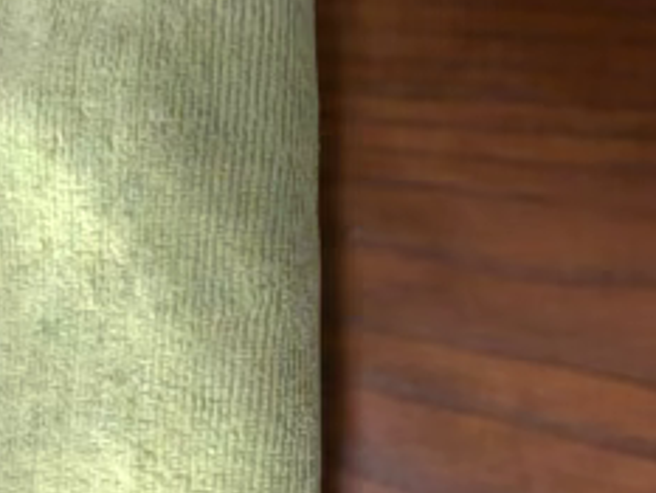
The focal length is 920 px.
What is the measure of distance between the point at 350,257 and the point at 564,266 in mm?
46

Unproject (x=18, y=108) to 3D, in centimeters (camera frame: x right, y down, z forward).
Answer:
(-6.7, -3.0, 19.3)

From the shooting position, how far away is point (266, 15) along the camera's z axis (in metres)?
0.191

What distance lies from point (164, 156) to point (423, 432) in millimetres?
85

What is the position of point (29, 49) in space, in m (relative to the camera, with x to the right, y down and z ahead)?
(-0.064, -0.043, 0.193)

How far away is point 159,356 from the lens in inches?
7.24

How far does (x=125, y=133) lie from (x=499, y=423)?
0.341 feet

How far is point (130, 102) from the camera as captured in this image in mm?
188

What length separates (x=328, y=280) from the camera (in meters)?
0.214

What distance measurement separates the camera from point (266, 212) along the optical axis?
0.608 ft

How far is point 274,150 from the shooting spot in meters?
0.188

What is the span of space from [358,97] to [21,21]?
0.077 metres

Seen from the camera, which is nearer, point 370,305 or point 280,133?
point 280,133

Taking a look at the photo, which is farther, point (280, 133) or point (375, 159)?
point (375, 159)

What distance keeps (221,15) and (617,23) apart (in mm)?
86

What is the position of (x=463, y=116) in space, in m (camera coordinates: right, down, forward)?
(0.029, -0.028, 0.213)

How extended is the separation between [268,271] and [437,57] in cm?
6.6

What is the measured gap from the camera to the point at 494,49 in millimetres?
213

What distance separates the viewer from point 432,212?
0.698 ft

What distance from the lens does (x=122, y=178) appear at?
18.7 centimetres
